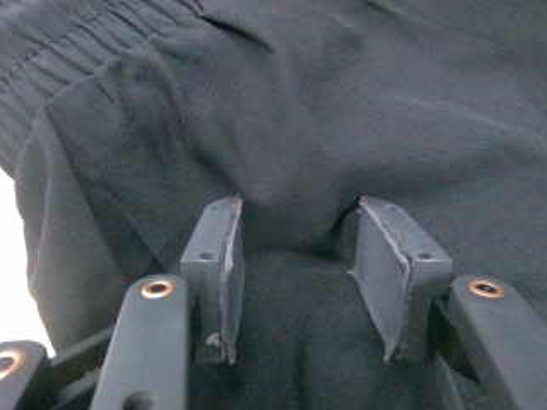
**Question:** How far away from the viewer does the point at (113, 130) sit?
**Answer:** Looks like 0.110 meters.

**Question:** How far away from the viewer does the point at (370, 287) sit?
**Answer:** Looks like 0.095 meters.

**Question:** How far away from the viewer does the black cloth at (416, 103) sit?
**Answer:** Looks like 0.156 meters.

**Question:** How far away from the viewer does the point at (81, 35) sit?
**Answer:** Looks like 0.116 meters.

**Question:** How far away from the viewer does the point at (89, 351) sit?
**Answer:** Looks like 0.064 meters.

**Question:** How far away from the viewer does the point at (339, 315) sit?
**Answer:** Looks like 0.107 meters.

